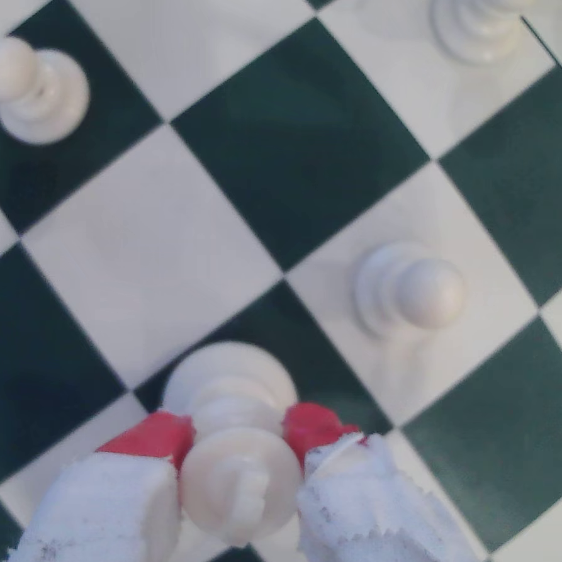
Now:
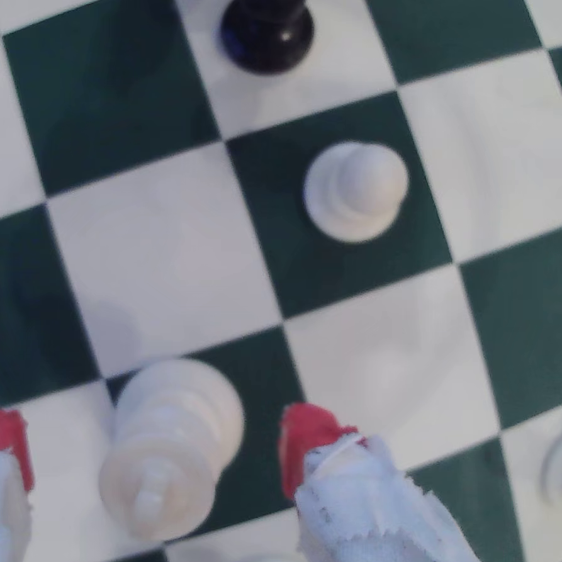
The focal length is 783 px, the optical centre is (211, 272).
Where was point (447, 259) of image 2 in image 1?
[155, 121]
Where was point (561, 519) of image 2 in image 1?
[405, 351]
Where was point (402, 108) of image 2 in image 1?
[70, 5]
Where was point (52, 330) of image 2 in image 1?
out of view
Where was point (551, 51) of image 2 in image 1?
out of view
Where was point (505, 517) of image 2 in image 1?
[330, 366]
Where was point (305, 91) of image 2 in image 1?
out of view
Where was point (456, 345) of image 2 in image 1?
[194, 200]
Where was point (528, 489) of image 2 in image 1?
[346, 327]
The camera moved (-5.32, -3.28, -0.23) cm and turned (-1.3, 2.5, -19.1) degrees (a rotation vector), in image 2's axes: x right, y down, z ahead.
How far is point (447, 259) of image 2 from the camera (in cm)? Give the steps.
In image 1: (155, 121)
Lens distortion: too large to triangulate
Estimated depth ~ 14.9 cm
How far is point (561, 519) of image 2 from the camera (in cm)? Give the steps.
In image 1: (405, 351)
Lens distortion: too large to triangulate
Estimated depth ~ 14.8 cm
